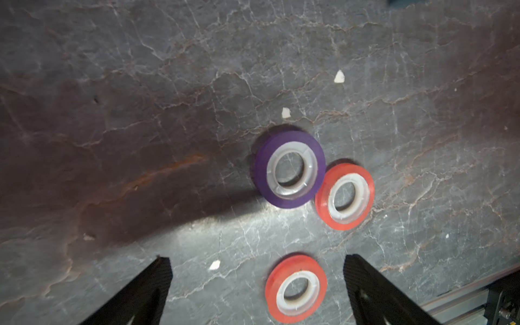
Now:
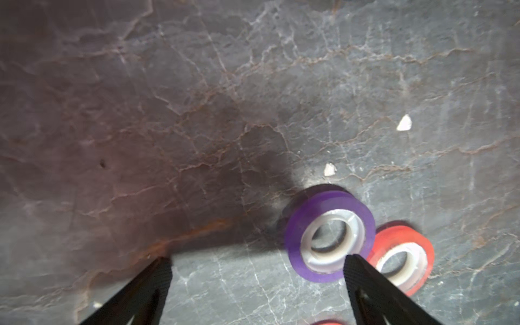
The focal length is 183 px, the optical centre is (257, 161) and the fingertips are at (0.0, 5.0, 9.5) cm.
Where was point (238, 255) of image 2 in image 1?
[216, 188]
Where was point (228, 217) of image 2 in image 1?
[205, 152]
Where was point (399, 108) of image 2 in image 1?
[333, 65]
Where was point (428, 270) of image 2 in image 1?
[372, 200]
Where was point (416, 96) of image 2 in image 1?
[345, 56]
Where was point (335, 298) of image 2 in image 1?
[301, 229]
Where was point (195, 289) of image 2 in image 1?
[178, 221]
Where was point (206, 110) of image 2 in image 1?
[184, 58]
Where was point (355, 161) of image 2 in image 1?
[305, 106]
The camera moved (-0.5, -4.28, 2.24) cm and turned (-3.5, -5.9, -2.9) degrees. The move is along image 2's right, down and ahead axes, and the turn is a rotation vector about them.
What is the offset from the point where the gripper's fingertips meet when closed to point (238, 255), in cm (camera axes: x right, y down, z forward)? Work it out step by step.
Match in image 1: (216, 188)
Lens distortion: small
With the camera's turn undone = (216, 188) rotated by (3.5, 5.9, 2.9) degrees = (235, 175)
Shift in y = 175 - 255 = -80 px
Pixels from centre = 175 - 161 = 14 px
Depth = (focal length * move down - pixels from centre * move ahead) / shift = (183 * (-4.28) - 14 * 2.24) / (-80) = (-783.24 - 31.36) / (-80) = -814.6 / (-80) = 10.2 cm
Right of the camera ≈ -1.1 cm
Down from the camera ≈ 4.9 cm
From the fingertips = (right, down, depth) - fingertips = (-1.1, 4.9, 10.2) - (0.0, 5.0, 9.5) = (-1.1, -0.1, 0.7) cm
If I closed now, would that point be between the fingertips? maybe
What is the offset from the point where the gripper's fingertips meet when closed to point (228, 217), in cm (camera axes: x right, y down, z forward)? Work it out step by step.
Match in image 1: (205, 152)
Lens distortion: small
With the camera's turn undone = (205, 152) rotated by (3.5, 5.9, 2.9) degrees = (225, 139)
Shift in y = 139 - 217 = -78 px
Pixels from centre = 139 - 161 = -22 px
Depth = (focal length * move down - pixels from centre * move ahead) / shift = (183 * (-4.28) - (-22) * 2.24) / (-78) = (-783.24 - (-49.28)) / (-78) = -733.96 / (-78) = 9.4 cm
Right of the camera ≈ -1.5 cm
Down from the camera ≈ 2.7 cm
From the fingertips = (right, down, depth) - fingertips = (-1.5, 2.7, 9.4) - (0.0, 5.0, 9.5) = (-1.5, -2.3, -0.1) cm
If I closed now, would that point be between the fingertips? no
